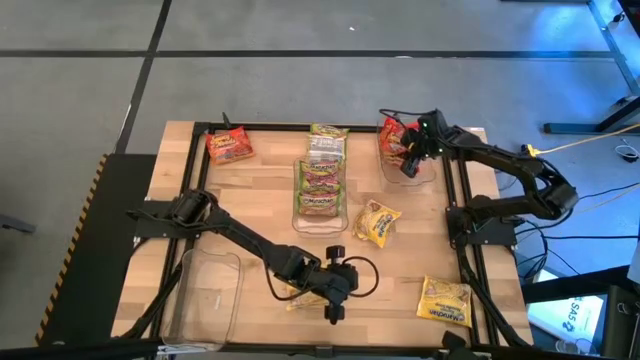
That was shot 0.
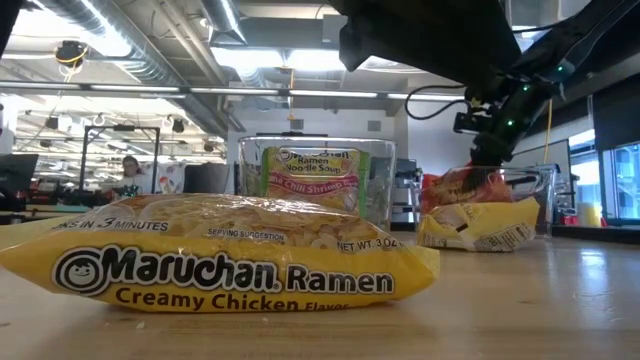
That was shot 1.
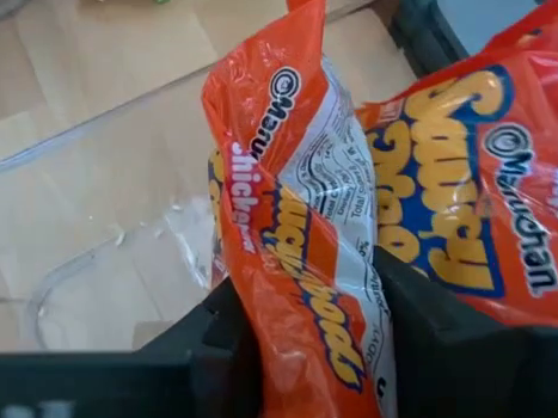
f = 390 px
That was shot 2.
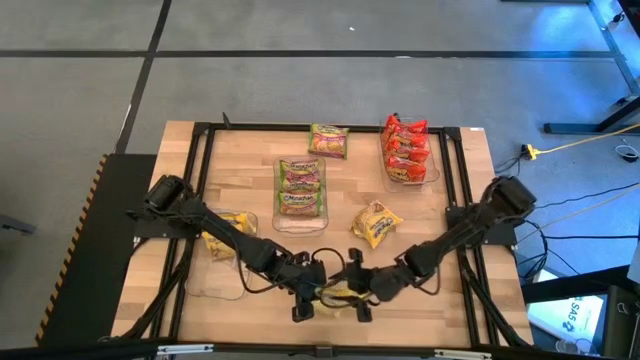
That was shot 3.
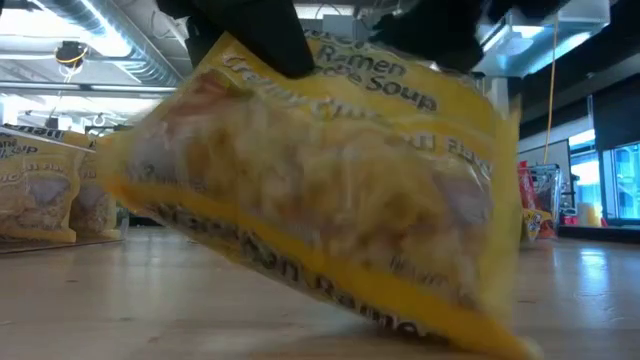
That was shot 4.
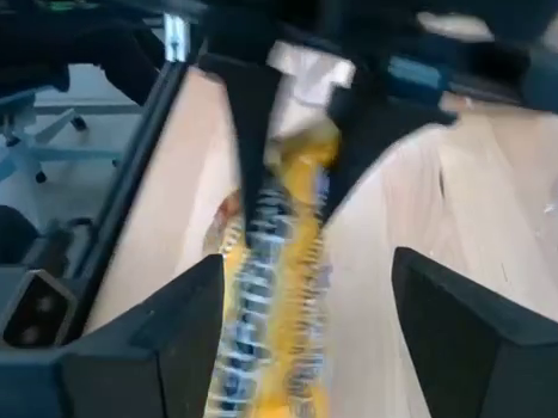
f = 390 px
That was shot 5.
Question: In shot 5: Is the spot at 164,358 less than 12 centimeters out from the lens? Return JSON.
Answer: {"value": true}

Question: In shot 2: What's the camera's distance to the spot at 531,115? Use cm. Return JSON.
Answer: {"value_cm": 10.1}

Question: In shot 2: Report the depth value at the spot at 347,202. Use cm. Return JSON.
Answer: {"value_cm": 8.9}

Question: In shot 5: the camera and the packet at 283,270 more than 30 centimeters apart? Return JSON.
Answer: {"value": false}

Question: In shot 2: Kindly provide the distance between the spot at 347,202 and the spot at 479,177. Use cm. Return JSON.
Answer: {"value_cm": 3.7}

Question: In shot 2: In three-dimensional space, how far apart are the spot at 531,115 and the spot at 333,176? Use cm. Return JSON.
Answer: {"value_cm": 5.5}

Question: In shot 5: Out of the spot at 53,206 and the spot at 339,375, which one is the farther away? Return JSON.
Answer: {"value": "spot at 53,206"}

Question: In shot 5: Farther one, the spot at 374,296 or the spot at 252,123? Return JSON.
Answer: {"value": "spot at 374,296"}

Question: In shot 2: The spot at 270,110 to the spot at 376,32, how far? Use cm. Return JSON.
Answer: {"value_cm": 16.9}

